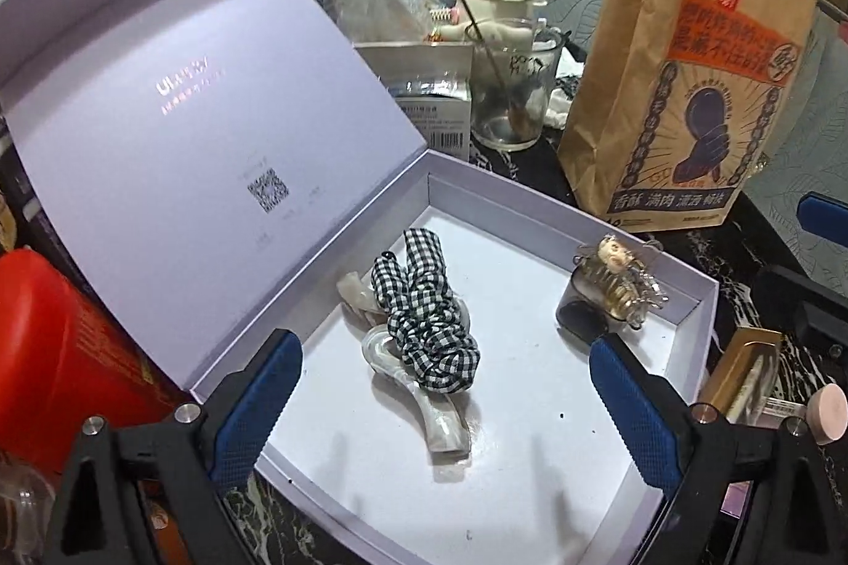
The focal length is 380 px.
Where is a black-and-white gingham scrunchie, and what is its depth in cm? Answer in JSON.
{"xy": [435, 345], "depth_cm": 16.5}
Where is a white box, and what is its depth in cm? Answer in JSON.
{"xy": [178, 1], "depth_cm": 16.5}
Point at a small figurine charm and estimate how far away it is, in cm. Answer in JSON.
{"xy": [613, 279], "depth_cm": 19.3}
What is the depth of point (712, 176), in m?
0.242
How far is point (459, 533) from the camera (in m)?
0.154
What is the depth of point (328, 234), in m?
0.214
